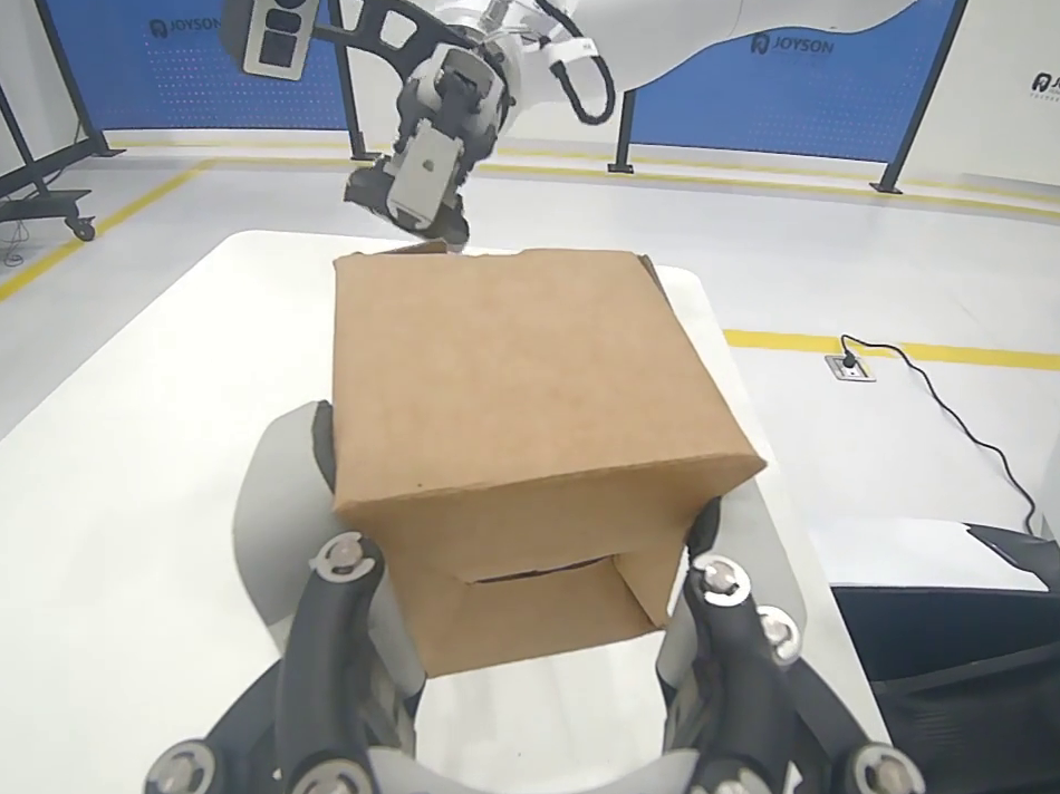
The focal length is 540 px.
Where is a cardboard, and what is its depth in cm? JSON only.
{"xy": [537, 432], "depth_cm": 9.8}
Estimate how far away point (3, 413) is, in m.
1.317
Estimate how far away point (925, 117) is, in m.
2.674
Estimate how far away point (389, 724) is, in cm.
8.0
